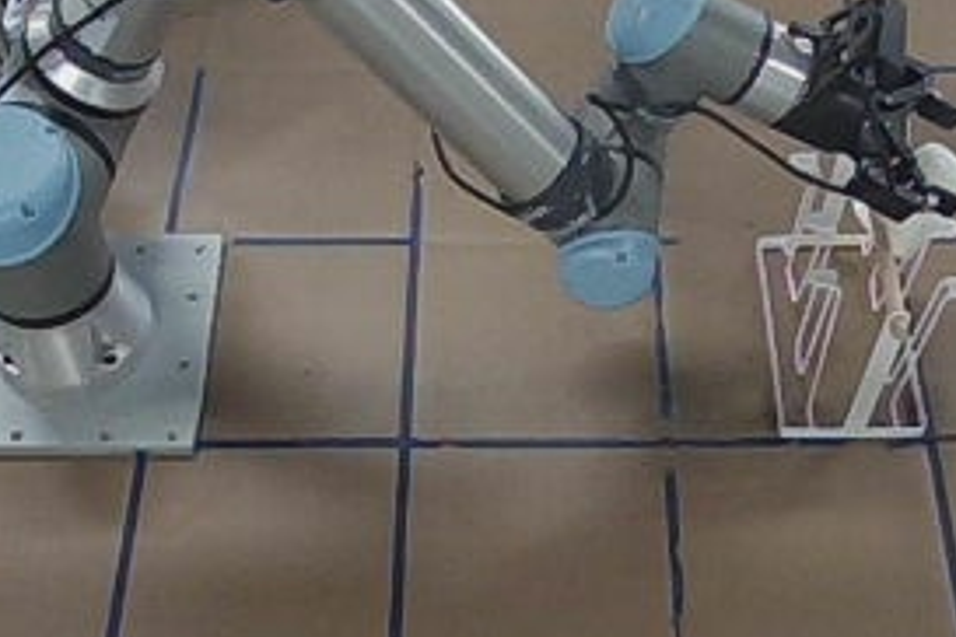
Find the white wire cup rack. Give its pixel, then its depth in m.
(838, 369), 1.206 m
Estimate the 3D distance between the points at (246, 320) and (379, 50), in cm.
46.3
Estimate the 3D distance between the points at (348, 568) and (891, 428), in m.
0.507
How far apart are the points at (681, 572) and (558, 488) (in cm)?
13.4
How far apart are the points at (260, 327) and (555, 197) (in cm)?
41.8
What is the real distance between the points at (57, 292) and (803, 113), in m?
0.631
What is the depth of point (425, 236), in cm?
130.3
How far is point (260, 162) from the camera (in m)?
1.350
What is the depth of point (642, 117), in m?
1.027
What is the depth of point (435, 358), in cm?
122.8
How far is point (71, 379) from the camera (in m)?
1.178
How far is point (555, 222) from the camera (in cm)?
96.4
